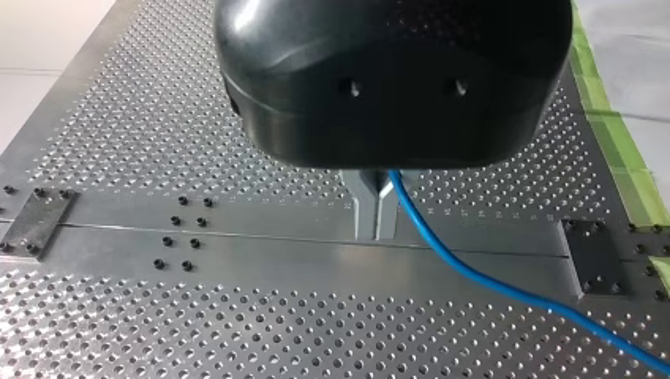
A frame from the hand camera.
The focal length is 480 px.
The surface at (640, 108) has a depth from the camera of 71cm.
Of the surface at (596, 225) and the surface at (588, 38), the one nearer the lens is the surface at (596, 225).
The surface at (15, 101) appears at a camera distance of 72cm.
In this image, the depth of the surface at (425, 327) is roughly 48cm.
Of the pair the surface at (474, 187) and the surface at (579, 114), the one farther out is the surface at (579, 114).
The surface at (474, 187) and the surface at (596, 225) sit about 14cm from each other.
